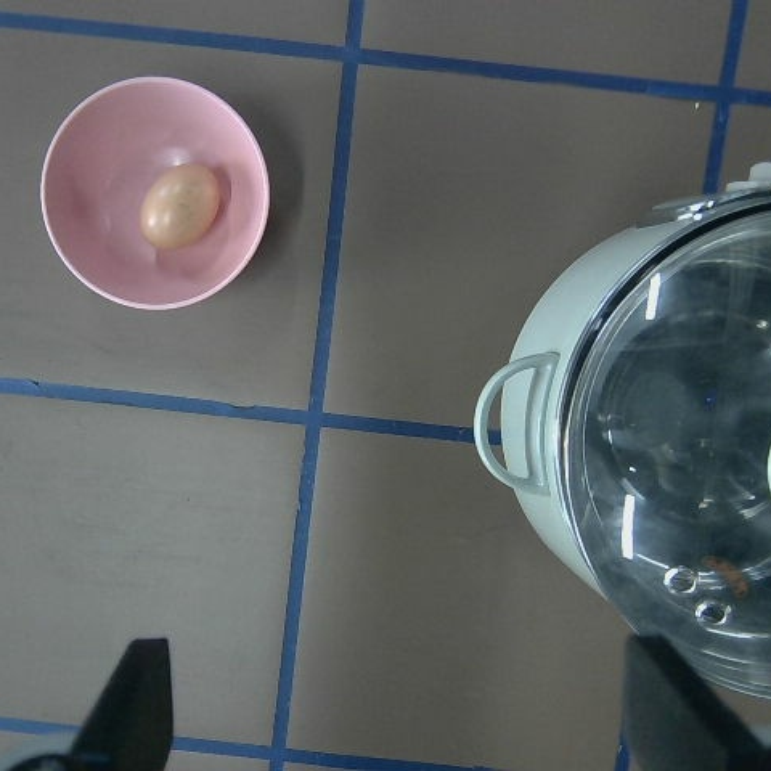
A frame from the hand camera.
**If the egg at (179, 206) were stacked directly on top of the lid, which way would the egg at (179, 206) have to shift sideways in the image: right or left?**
right

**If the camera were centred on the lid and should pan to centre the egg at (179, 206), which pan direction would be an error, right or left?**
right

